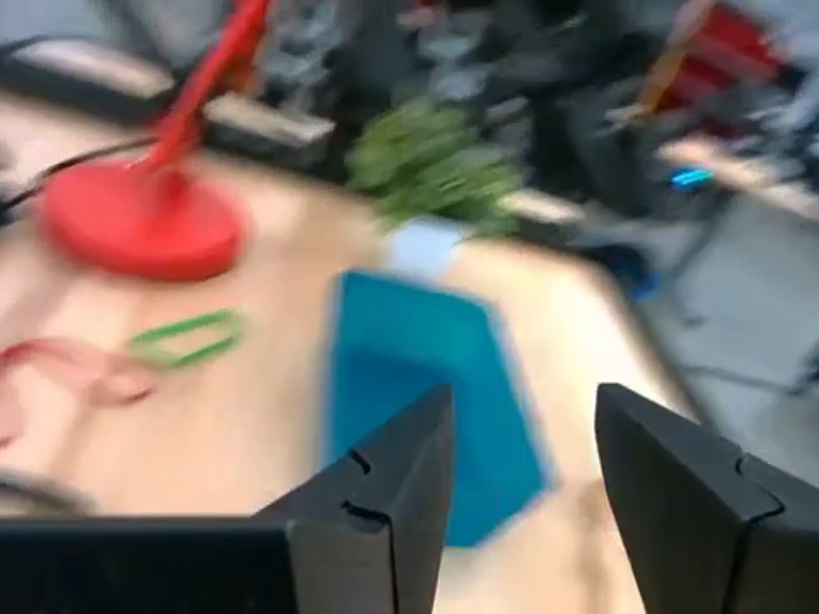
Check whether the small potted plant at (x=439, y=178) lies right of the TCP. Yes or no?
No.

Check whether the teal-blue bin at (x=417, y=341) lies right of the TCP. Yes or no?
No.

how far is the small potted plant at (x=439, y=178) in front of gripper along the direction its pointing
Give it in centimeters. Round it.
40 centimeters or so.

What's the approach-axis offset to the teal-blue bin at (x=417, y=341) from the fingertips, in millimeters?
Around 317 millimeters to go.

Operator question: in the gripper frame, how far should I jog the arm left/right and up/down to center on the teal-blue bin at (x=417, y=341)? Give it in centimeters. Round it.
It's 5 centimeters left and 13 centimeters down in the gripper's frame.

